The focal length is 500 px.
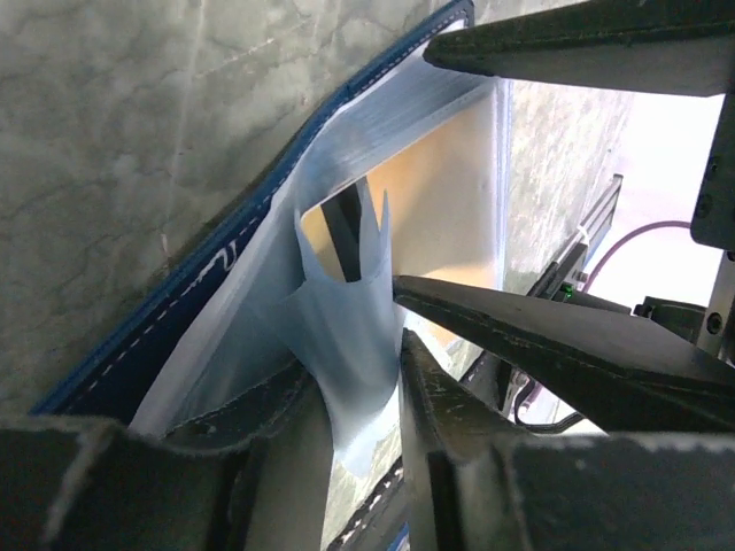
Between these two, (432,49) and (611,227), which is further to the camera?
(611,227)

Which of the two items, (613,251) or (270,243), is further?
(613,251)

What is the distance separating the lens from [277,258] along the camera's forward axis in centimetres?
11.4

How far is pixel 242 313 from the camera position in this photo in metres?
0.11

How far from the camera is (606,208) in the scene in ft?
1.90

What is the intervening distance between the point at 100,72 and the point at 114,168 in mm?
15

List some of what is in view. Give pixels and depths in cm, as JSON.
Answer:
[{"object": "card holder", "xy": [188, 299], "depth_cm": 10.2}]

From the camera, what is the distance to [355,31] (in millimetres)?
120

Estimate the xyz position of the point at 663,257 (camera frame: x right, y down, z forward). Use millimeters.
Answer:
(385, -23, 627)

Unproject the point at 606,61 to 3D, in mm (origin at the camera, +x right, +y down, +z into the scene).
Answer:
(49, -44, 99)

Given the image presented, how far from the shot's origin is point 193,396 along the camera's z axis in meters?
0.11

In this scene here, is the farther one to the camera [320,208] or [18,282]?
[320,208]

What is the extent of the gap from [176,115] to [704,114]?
0.62m

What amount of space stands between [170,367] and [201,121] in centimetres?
4.9

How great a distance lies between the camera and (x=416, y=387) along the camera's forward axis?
0.10 metres

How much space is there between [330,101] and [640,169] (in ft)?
1.95

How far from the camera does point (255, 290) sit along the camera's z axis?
0.11 metres

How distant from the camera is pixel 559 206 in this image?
36.9cm
